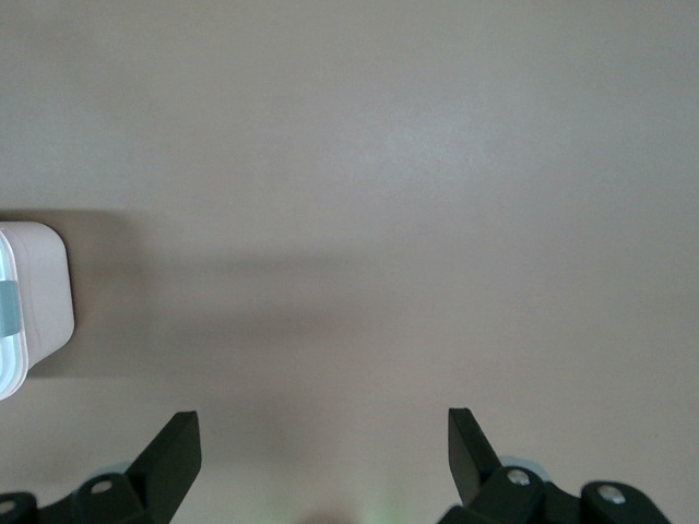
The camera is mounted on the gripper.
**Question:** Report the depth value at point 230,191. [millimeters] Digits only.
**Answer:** 608

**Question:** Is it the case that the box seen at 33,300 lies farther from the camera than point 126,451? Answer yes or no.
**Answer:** no

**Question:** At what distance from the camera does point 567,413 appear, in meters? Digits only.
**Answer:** 0.655

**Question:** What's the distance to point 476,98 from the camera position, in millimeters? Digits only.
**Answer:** 580

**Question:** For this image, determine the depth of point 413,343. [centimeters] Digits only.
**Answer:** 64.1

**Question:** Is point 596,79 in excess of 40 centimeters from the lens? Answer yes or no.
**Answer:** yes

